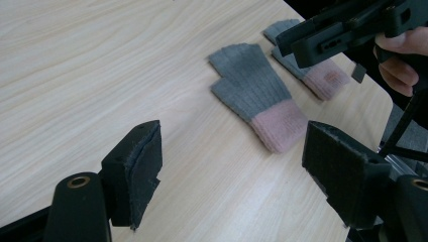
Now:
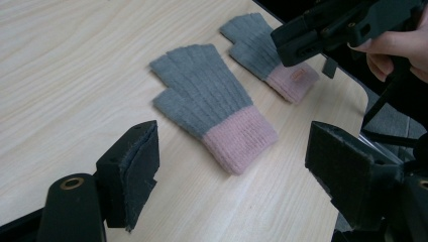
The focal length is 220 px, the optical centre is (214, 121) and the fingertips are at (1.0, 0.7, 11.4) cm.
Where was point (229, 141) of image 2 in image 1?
[273, 125]
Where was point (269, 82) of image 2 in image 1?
[304, 81]
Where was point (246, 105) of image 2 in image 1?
[286, 98]
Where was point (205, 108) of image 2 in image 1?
[253, 97]
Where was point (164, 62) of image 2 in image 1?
[219, 55]
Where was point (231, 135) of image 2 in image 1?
[275, 120]
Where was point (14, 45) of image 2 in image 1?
[106, 34]
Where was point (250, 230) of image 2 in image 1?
[286, 201]
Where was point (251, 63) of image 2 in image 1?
[290, 62]
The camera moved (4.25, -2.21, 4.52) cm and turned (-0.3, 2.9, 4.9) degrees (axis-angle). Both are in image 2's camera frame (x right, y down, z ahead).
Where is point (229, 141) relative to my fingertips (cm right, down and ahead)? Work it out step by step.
Same point in image 1: (273, 125)
Lens distortion: small
Corrected for the turn = (273, 125) rotated by (0.3, -2.9, -4.9) degrees = (261, 119)
Shift in x = 261 − 229 = 32 px
Pixels from centre = 261 − 214 = 47 px
Depth = (focal length × move right − pixels from centre × move ahead) ÷ shift = (220 × 4.25 − 47 × 4.52) ÷ 32 = (935 − 212.44) ÷ 32 = 722.56 ÷ 32 = 22.6 cm
Right of the camera = (x − centre x) × depth ÷ focal length = (229 − 214) × 22.6 ÷ 220 = 1.5 cm
Down from the camera = (y − centre y) × depth ÷ focal length = (141 − 121) × 22.6 ÷ 220 = 2.1 cm
Offset = (right, down, depth) − fingertips = (1.5, 2.1, 22.6) − (1.0, 0.7, 11.4) = (0.5, 1.4, 11.2) cm
Between the fingers? no
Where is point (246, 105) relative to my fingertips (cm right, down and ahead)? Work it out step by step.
Same point in image 1: (286, 98)
Lens distortion: small
Corrected for the turn = (286, 98) rotated by (0.3, -2.9, -4.9) degrees = (272, 92)
Shift in x = 272 − 246 = 26 px
Pixels from centre = 272 − 214 = 58 px
Depth = (focal length × move right − pixels from centre × move ahead) ÷ shift = (220 × 4.25 − 58 × 4.52) ÷ 26 = (935 − 262.16) ÷ 26 = 672.84 ÷ 26 = 25.9 cm
Right of the camera = (x − centre x) × depth ÷ focal length = (246 − 214) × 25.9 ÷ 220 = 3.8 cm
Down from the camera = (y − centre y) × depth ÷ focal length = (105 − 121) × 25.9 ÷ 220 = -1.9 cm
Offset = (right, down, depth) − fingertips = (3.8, -1.9, 25.9) − (1.0, 0.7, 11.4) = (2.8, -2.6, 14.5) cm
Between the fingers? no
